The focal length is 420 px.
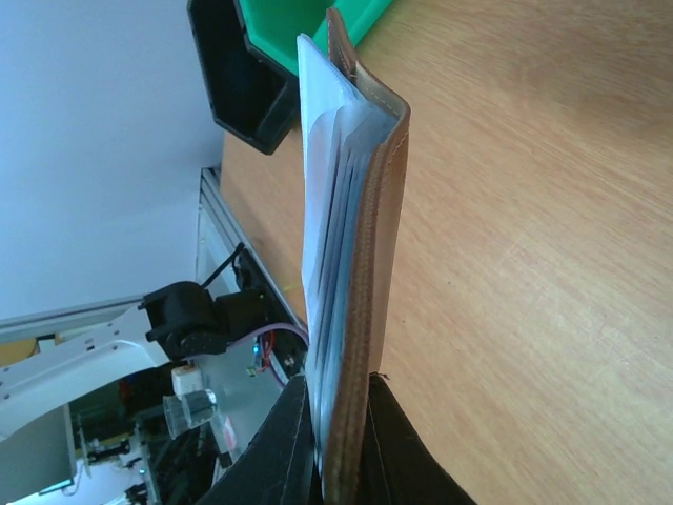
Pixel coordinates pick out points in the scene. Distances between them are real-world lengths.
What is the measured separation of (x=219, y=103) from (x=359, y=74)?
1.162ft

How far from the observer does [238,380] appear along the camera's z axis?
0.746 metres

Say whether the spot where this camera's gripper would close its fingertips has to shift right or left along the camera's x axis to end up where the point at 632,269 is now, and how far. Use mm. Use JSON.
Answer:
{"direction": "right", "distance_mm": 143}

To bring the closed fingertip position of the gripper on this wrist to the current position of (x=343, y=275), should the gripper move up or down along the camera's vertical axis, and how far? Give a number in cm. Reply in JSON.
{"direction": "up", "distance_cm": 2.9}

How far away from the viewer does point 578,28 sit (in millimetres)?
200

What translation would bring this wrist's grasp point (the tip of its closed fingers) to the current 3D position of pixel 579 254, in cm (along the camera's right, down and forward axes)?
(12.9, -3.1, 12.0)

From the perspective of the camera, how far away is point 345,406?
6.9 cm

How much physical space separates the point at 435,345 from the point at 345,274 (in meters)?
0.259

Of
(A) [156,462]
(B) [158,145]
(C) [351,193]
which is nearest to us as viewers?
(C) [351,193]

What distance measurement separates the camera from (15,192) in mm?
607

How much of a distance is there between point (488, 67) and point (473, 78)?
0.037 feet

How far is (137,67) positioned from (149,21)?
66 millimetres

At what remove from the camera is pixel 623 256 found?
0.651 feet

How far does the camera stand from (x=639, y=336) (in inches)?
7.75

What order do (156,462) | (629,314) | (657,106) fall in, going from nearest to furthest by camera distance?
(657,106) → (629,314) → (156,462)

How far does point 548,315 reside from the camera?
23.5cm

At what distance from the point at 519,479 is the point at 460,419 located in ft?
0.173

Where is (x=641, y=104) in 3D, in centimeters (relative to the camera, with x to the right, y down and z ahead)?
(13.8, -6.5, 18.3)

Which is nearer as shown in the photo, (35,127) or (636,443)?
(636,443)

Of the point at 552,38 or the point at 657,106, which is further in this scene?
the point at 552,38

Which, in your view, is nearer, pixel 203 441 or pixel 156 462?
pixel 156 462

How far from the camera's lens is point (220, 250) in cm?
72.0

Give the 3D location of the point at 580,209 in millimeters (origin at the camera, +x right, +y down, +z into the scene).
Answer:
(128, -20, 212)

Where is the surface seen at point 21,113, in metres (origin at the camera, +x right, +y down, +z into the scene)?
(-0.421, -0.184, 0.552)

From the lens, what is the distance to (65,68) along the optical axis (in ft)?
1.795

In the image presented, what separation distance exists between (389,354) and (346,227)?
0.305m

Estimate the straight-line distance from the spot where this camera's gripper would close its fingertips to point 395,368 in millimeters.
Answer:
280
